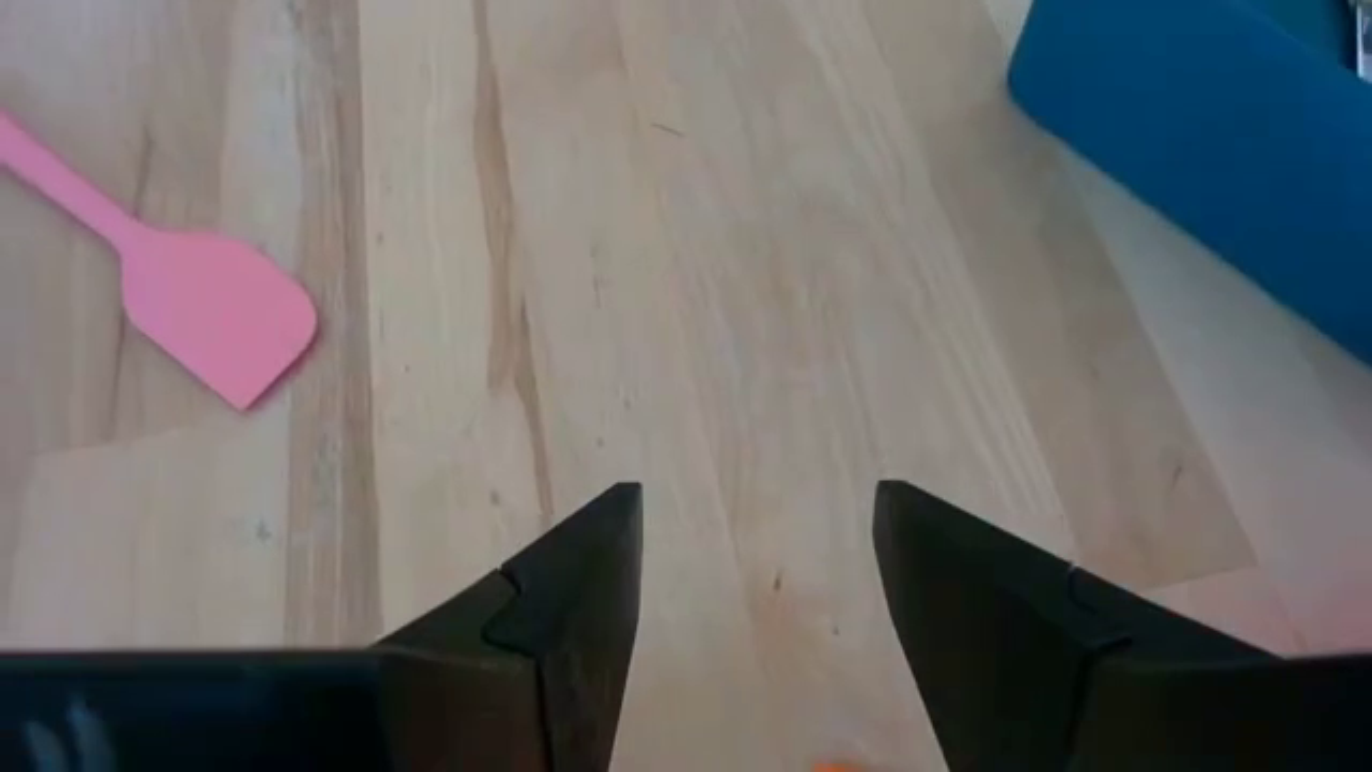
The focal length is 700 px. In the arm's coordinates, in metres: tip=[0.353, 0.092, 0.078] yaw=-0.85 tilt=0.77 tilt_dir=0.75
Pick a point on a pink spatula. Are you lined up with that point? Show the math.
Pink spatula: pixel (196, 303)
Going straight down, the gripper lands at: (738, 583)
Error right in the image ~ -0.162 m
Error up in the image ~ 0.080 m
Image right, in the arm's axes = (cos(yaw), sin(yaw)) = (cos(-0.85), sin(-0.85)) = (0.660, -0.751)
Image up, in the arm's axes = (-sin(yaw), cos(yaw)) = (0.751, 0.660)
Move = error right * image right + error up * image up = -0.162 * (0.660, -0.751) + 0.080 * (0.751, 0.660) = (-0.047, 0.174) m
Goal = tip + move = (0.353, 0.092) + (-0.047, 0.174) = (0.306, 0.266) m
Distance to move = sqrt((-0.047)**2 + 0.174**2) = 0.180 m
Lined up (within 0.02 m)? 0.180 >= 0.02, so no
